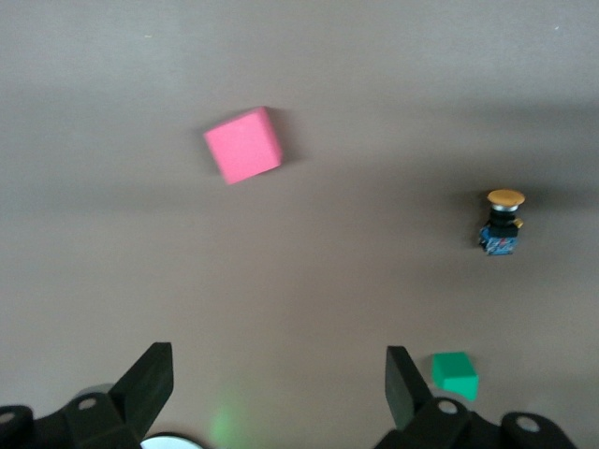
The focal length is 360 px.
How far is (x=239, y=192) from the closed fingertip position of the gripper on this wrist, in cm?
32.1

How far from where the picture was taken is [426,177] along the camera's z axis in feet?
1.471

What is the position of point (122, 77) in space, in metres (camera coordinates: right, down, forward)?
(-0.202, -0.170, 0.403)

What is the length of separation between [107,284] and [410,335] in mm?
453

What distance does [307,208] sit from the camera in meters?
0.466

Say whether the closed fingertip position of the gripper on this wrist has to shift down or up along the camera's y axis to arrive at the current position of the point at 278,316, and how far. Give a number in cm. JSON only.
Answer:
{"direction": "down", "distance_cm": 6.8}

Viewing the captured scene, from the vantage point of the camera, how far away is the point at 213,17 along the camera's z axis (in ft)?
1.243

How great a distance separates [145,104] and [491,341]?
23.07 inches

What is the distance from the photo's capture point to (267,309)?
0.532 m

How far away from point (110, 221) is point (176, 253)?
94 millimetres

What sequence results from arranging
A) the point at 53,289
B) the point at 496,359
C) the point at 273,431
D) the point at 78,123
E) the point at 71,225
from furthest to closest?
the point at 273,431 → the point at 496,359 → the point at 53,289 → the point at 71,225 → the point at 78,123

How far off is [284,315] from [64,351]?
1.178ft

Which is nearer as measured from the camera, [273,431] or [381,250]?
[381,250]

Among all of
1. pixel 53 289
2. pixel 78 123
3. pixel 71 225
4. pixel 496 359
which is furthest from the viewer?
pixel 496 359

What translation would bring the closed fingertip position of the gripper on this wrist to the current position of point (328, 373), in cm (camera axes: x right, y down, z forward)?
(5.3, 17.2, 41.8)

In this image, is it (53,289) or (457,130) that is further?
(53,289)

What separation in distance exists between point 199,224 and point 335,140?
0.205 metres

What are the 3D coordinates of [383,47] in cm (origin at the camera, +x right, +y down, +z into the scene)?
(8.7, -19.6, 38.9)

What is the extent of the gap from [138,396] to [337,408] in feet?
1.860

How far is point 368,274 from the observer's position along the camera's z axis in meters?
0.506

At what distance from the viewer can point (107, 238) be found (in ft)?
1.595

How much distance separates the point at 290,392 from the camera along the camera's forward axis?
1.972ft

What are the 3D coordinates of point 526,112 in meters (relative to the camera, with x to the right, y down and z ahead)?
(0.259, -0.134, 0.416)

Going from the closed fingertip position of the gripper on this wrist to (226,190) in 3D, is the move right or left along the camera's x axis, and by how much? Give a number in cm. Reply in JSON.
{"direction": "left", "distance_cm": 8.6}

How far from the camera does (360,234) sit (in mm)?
481

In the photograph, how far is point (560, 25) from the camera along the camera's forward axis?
0.380 m

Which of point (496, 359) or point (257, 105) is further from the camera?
point (496, 359)
